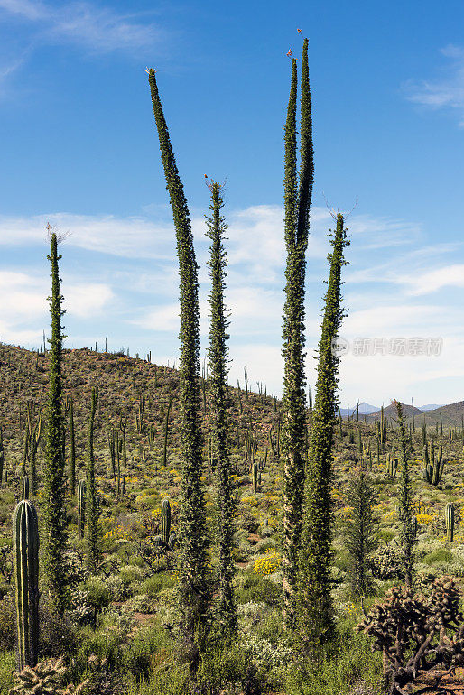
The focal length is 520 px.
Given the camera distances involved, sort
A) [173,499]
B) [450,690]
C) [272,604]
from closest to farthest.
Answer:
1. [450,690]
2. [272,604]
3. [173,499]

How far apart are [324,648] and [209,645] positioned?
2964 mm

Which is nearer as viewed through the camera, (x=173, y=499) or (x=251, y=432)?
(x=173, y=499)

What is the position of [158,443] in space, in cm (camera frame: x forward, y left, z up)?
(5734, 807, -1057)

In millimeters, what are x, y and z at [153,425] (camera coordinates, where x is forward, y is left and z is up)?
(61779, 9332, -9250)

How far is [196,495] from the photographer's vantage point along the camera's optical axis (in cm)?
1458

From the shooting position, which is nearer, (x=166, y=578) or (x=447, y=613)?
(x=447, y=613)

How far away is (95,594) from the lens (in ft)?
62.5

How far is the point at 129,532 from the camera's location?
94.8ft

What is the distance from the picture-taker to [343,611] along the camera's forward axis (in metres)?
16.5

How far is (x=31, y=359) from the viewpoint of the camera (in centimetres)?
7993

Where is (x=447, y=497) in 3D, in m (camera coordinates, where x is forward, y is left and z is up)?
(38.71, -15.95, -11.15)

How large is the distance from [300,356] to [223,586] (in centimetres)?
684

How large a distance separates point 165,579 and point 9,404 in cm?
4944

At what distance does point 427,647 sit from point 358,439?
179 ft

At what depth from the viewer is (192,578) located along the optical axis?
46.7ft

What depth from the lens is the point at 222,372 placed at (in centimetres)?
1569

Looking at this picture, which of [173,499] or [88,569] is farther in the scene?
[173,499]

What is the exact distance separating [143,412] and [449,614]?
5652 cm

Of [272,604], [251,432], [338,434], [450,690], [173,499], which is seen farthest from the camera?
[338,434]

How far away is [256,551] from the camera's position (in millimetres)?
27043

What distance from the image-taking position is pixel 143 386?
73904mm

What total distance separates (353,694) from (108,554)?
1920 centimetres
